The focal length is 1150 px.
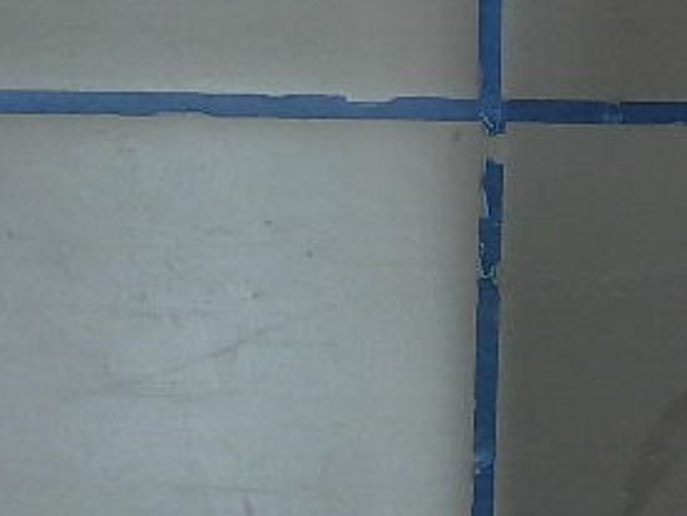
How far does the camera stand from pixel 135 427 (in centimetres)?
53.2

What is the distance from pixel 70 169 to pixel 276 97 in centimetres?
9.5

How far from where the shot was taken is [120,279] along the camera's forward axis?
1.697 feet

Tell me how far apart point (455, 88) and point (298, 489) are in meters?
0.194

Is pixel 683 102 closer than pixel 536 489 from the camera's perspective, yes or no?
Yes

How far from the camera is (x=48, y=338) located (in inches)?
20.71

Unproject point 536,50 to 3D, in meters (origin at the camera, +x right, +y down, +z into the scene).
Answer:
(0.083, -0.088, 0.481)

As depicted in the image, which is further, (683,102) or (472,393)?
(472,393)

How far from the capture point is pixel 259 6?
0.486 m

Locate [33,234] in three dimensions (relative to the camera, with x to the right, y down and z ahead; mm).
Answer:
(-134, -11, 516)

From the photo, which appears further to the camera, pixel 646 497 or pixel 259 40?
pixel 646 497

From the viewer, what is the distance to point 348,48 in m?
0.487

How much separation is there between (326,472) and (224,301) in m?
0.090

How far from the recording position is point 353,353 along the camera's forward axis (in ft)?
1.694

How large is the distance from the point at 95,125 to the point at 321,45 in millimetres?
103

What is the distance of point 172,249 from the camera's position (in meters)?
0.513

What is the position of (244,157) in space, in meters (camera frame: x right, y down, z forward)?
(-0.043, -0.044, 0.501)

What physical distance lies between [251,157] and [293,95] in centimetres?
3.3

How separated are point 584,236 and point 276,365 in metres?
0.147

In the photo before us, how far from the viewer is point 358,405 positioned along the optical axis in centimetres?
52.1

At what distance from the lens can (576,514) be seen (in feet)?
1.722
